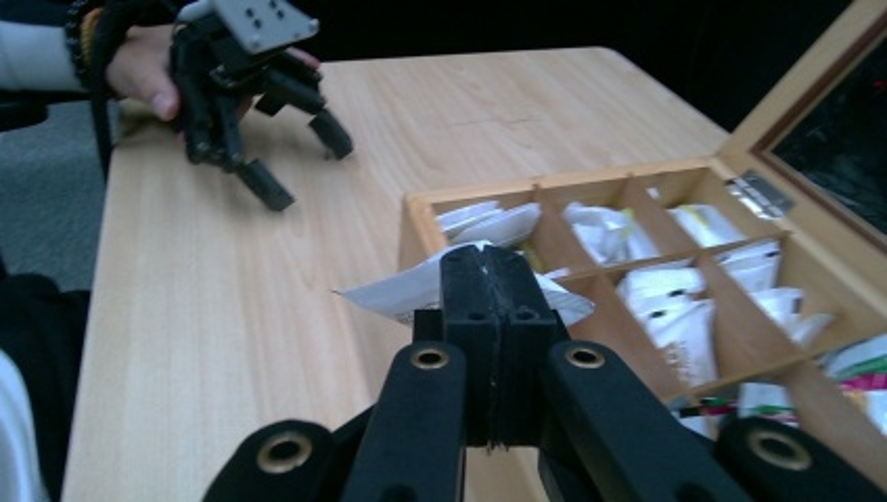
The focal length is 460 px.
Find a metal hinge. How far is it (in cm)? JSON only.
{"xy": [768, 203], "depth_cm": 29.1}
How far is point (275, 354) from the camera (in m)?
0.262
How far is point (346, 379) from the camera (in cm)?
25.6
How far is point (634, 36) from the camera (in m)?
1.447
